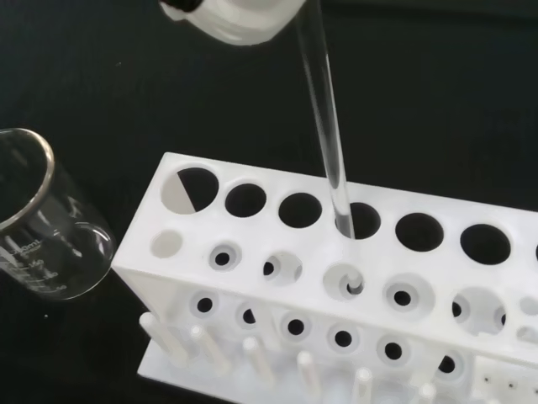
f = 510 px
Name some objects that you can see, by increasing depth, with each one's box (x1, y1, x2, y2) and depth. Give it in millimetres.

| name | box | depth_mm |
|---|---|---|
| white test tube rack | [113, 153, 538, 404] | 236 |
| glass beaker | [0, 129, 115, 300] | 289 |

